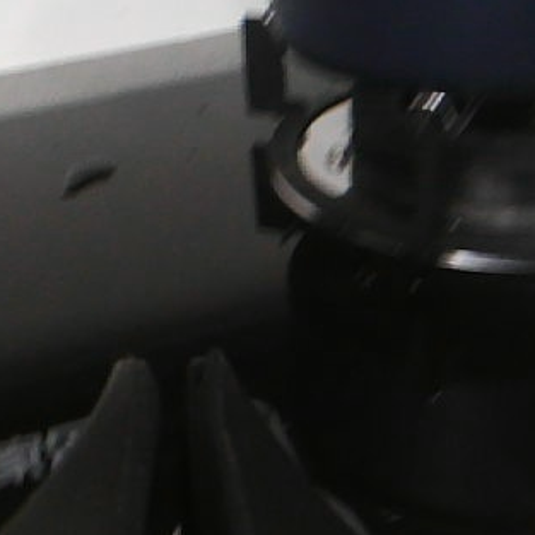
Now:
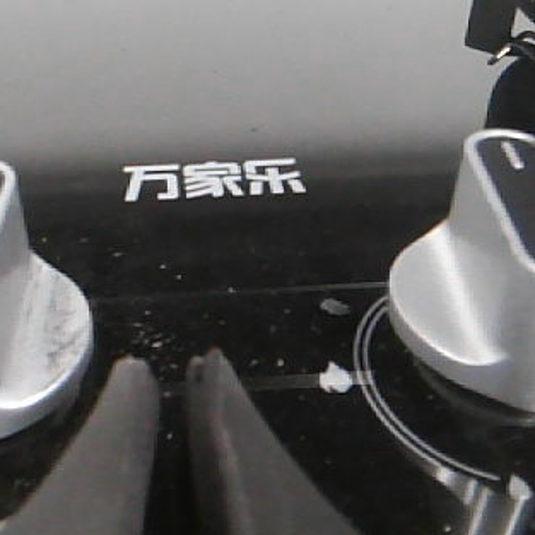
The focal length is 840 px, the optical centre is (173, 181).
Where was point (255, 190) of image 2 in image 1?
[60, 466]
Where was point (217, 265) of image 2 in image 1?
out of view
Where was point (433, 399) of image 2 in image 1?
out of view
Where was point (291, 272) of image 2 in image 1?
out of view
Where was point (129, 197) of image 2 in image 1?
out of view
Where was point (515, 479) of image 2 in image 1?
out of view
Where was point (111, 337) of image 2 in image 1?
out of view
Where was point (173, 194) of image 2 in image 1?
out of view
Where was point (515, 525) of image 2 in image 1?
out of view
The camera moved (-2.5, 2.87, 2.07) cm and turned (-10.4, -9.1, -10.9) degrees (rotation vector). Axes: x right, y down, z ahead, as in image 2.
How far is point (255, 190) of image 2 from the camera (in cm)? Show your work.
In image 1: (60, 466)
Lens distortion: small
With the camera's turn undone = (60, 466) rotated by (10.4, 9.1, 10.9) degrees = (161, 290)
Disparity in y = 290 - 190 = 100 px
Pixels from centre = 290 - 181 = 109 px
Depth = (focal length * move down - pixels from centre * move ahead) / disparity = (840 * 2.87 - 109 * 2.07) / 100 = (2410.8 - 225.63) / 100 = 2185.17 / 100 = 21.9 cm
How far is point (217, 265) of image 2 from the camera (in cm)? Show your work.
In image 1: out of view, so can't triangulate
Depth ≈ 19.6 cm
